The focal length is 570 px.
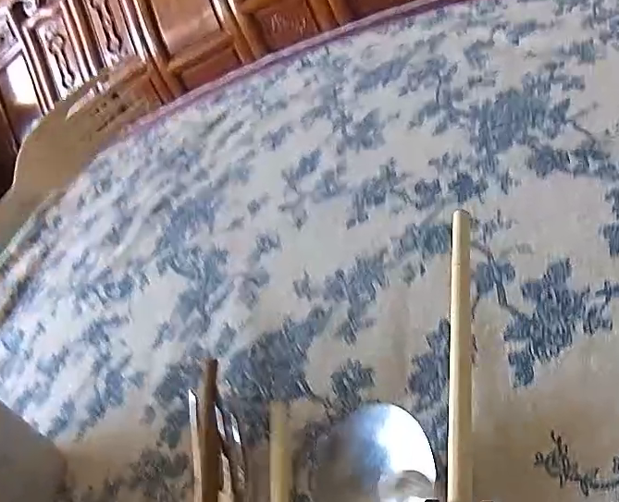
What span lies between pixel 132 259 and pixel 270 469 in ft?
0.863

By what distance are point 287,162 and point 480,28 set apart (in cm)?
20.9

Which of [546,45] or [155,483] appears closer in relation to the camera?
[155,483]

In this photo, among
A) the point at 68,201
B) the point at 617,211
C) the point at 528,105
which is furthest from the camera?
the point at 68,201

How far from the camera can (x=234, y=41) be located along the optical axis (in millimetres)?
1331

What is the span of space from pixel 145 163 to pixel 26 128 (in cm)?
143.0

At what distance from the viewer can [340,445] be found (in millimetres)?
166

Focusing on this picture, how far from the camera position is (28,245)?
66.4cm

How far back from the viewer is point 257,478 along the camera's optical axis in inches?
7.59

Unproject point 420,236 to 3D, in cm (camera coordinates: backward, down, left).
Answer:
(-25.3, -0.7, -4.9)

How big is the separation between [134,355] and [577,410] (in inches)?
9.34

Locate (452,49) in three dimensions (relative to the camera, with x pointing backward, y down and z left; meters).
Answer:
(-0.433, -0.167, -0.105)

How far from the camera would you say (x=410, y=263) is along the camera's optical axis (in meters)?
0.240

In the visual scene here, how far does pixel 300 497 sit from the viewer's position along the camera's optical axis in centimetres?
17.6

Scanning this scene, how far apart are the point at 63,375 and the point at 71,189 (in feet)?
1.560

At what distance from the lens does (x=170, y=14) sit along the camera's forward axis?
4.465 ft

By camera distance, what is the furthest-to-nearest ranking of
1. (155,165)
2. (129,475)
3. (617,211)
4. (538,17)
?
(155,165), (538,17), (129,475), (617,211)

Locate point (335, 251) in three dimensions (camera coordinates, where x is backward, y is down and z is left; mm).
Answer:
(-276, 1, -12)

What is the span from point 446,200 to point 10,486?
24.9 centimetres

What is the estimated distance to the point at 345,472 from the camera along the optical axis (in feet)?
0.525

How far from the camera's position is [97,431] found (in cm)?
27.3

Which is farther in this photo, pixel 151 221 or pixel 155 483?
pixel 151 221

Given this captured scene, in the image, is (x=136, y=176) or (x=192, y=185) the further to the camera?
(x=136, y=176)
